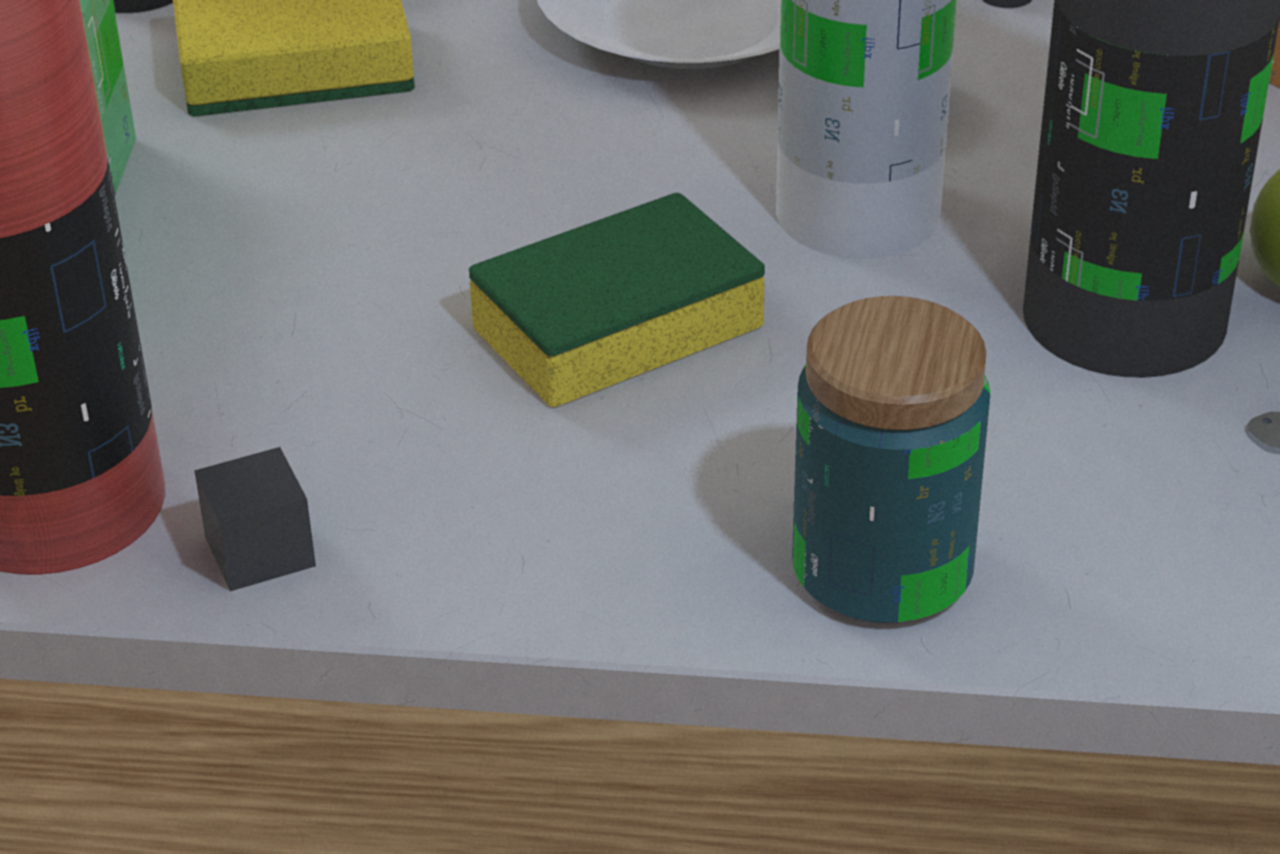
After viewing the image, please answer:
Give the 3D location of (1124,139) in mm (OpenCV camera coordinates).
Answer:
(191, -113, 962)

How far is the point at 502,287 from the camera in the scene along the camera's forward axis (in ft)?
3.39

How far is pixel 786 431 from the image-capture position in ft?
3.30

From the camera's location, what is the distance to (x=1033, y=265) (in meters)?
1.04

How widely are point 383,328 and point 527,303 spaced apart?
79 mm

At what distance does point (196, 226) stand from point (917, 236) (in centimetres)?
33.2

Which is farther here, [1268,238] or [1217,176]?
[1268,238]

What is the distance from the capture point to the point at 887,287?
1.08 metres

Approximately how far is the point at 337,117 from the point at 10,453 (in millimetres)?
350

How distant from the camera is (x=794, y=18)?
1.05 metres

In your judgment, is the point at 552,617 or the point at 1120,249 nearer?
the point at 552,617

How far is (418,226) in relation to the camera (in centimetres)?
112.8

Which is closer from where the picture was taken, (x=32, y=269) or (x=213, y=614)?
(x=32, y=269)

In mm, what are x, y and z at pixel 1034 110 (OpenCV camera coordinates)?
(193, -155, 1200)

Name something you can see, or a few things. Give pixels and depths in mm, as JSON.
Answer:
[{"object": "block", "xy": [255, 518], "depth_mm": 919}]

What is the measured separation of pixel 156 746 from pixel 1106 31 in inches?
54.90

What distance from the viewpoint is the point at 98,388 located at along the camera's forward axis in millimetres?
908

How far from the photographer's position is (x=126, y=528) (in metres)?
0.95
